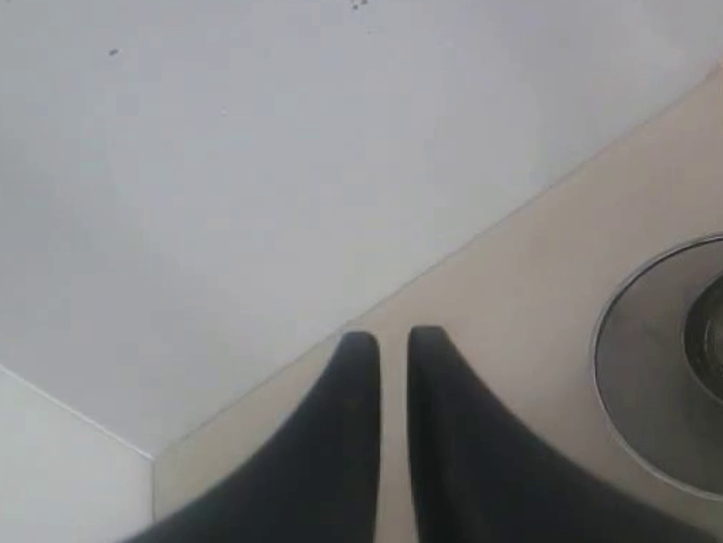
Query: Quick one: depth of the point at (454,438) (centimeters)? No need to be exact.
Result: 8
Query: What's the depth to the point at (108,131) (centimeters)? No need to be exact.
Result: 61
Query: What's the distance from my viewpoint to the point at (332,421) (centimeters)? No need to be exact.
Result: 8
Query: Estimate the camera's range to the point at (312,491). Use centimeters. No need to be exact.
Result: 7
